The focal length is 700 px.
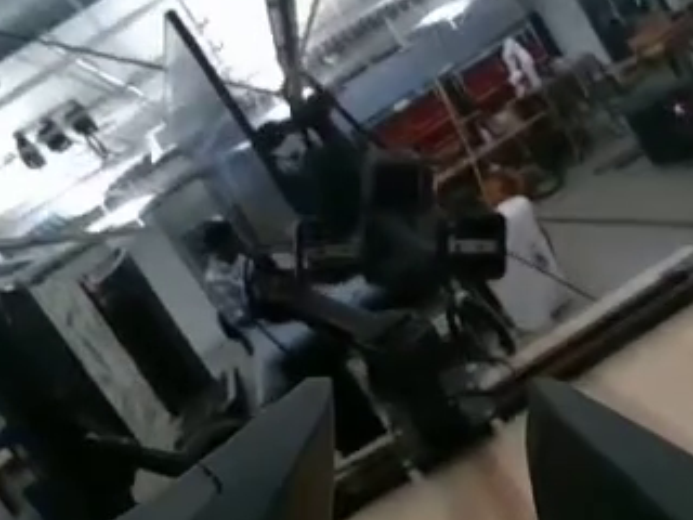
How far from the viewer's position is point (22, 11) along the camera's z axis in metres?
3.869

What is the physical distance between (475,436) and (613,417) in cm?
71.5

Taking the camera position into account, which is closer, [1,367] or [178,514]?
[178,514]

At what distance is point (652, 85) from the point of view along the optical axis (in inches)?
195.34

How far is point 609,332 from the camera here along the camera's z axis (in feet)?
2.526

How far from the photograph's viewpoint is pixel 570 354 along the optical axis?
78.3cm

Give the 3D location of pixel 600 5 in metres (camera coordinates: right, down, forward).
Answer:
(1.806, -1.798, 4.971)

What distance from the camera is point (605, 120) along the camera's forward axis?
16.572 feet

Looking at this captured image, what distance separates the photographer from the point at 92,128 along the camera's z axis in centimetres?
465.4

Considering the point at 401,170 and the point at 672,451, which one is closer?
the point at 672,451

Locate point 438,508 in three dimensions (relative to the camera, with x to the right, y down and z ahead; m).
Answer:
(0.089, 0.241, 0.667)

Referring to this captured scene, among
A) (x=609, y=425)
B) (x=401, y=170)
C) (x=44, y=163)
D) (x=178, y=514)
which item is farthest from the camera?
(x=44, y=163)

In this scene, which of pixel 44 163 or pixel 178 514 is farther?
pixel 44 163

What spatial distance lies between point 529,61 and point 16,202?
3641 millimetres

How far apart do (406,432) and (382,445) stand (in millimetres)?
39

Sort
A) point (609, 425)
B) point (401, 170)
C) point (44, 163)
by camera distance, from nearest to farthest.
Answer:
point (609, 425) < point (401, 170) < point (44, 163)

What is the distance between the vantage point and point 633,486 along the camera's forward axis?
0.226 ft

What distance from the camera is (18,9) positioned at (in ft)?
12.663

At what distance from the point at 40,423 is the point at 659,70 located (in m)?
5.124

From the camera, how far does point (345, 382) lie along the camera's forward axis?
3.697 feet

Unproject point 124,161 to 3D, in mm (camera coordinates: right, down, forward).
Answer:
(-1459, -643, 4689)

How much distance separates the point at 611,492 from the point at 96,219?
4.908 m

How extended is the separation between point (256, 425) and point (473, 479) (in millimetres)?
637
